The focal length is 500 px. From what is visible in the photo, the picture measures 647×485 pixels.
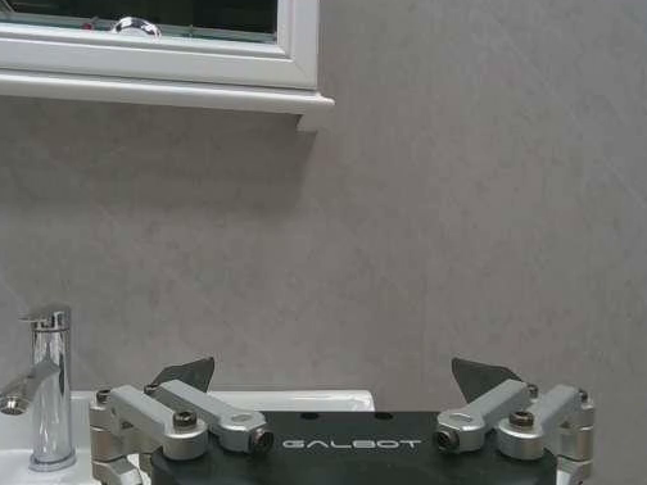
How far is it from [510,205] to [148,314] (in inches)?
20.59

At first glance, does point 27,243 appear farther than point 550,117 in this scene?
No

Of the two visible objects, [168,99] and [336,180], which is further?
[336,180]

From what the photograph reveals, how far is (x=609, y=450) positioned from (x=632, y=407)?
7.4 centimetres

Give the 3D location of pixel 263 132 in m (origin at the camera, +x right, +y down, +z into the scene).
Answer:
(-0.080, -0.146, 0.672)

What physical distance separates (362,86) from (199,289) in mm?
352

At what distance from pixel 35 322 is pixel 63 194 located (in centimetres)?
17.7

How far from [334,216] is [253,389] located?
0.848 feet

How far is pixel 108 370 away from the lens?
64.2cm

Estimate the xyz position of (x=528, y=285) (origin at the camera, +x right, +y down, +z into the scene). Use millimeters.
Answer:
(295, 62, 729)

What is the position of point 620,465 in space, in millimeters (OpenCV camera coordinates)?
(445, 335, 751)

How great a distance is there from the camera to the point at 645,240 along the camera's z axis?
757 millimetres

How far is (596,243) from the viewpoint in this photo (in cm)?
74.5

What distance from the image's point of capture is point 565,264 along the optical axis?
73.7 cm

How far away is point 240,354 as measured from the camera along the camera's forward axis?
0.668 metres

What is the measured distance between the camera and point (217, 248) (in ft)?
2.174

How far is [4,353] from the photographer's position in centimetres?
62.2

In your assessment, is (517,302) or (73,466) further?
(517,302)

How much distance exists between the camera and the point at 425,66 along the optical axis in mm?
706

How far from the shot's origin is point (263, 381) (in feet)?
2.205

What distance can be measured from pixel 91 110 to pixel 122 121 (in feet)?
0.133
